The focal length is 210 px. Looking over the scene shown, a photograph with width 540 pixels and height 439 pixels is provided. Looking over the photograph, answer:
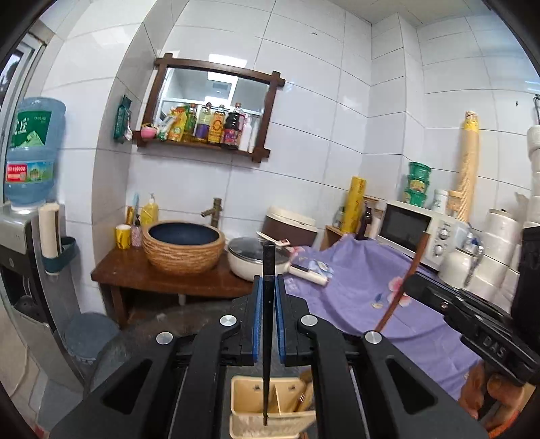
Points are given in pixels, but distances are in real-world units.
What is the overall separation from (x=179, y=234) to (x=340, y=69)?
154.4 cm

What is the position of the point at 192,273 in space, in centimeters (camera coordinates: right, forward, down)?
(-31.5, 79.2, 18.8)

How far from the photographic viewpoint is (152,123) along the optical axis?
2.965 feet

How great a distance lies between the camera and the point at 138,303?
85.6 cm

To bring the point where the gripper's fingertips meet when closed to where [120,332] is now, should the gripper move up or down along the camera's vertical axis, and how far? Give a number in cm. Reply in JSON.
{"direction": "down", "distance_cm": 25.6}

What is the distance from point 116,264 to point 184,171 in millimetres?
612

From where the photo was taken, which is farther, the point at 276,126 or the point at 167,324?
the point at 276,126

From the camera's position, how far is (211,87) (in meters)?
0.958

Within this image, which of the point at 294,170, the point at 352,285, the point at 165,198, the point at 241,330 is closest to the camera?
the point at 241,330

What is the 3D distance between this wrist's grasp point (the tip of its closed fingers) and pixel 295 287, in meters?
0.791

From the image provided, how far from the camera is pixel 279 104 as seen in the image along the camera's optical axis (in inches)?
43.03

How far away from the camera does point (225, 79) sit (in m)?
0.960

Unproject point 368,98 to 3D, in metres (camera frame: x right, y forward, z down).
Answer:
(0.760, 1.238, -0.997)

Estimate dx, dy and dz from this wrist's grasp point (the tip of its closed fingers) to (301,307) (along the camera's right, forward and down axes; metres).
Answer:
(0.015, -0.041, 0.002)

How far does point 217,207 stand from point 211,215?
5.5 cm

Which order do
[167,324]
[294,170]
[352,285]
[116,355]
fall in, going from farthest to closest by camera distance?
[294,170]
[352,285]
[167,324]
[116,355]

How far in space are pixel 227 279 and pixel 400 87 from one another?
157.6 cm

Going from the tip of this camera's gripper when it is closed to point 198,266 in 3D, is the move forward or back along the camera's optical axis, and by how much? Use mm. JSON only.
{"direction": "forward", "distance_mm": 659}

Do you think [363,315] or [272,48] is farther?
[272,48]

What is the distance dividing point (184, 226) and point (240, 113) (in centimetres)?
65.9

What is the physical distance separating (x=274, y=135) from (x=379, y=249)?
34.20 inches

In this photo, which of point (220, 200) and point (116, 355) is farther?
point (220, 200)

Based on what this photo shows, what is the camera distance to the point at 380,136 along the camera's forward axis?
3.841 feet

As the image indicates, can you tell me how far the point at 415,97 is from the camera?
0.934 meters

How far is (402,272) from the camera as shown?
30.62 inches

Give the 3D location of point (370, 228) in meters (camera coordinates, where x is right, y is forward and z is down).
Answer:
(0.583, 1.105, 0.005)

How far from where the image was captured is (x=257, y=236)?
127.7cm
